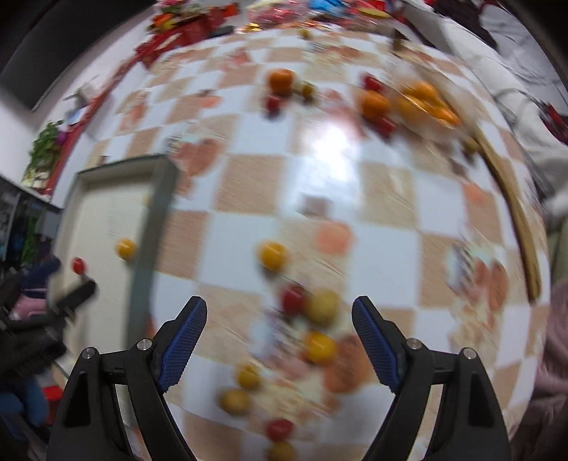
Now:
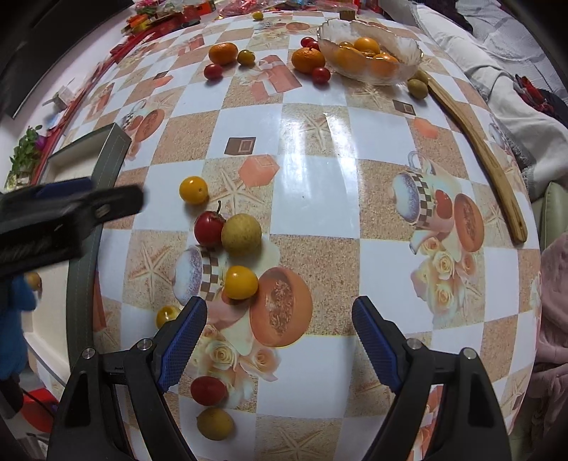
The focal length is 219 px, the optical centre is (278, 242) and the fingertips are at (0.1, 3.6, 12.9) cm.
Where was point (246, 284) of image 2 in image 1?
[326, 351]
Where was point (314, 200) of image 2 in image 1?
[382, 271]
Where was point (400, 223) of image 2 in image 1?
[445, 291]
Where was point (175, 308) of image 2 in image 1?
[251, 364]
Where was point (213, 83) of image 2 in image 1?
[272, 118]
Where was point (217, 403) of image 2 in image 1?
[284, 437]
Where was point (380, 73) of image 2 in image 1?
[440, 131]
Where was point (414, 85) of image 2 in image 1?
[466, 142]
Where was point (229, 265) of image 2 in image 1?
[311, 332]
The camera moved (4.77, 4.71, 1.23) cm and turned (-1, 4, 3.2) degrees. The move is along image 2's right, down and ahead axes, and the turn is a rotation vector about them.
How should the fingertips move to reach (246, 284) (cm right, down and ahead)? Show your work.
Match in image 1: (326, 351)
Lens distortion: too large to triangulate
Depth ≈ 13.0 cm
Right of the camera = (x - centre x) * depth / focal length = (246 - 278) * 13.0 / 219 = -1.9 cm
Down from the camera = (y - centre y) * depth / focal length = (284 - 242) * 13.0 / 219 = 2.5 cm
Offset = (right, down, depth) - fingertips = (-1.9, 2.5, 13.0) - (0.1, 3.6, 12.9) = (-2.0, -1.1, 0.1) cm
Is that point where the fingertips would close? maybe
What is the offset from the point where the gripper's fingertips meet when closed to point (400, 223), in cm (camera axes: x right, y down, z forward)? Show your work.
Match in image 1: (445, 291)
Lens distortion: too large to triangulate
Depth ≈ 14.3 cm
Right of the camera ≈ 9.0 cm
Down from the camera ≈ -1.4 cm
Offset = (right, down, depth) - fingertips = (9.0, -1.4, 14.3) - (0.1, 3.6, 12.9) = (8.9, -5.0, 1.4) cm
Is that point where the fingertips would close? no
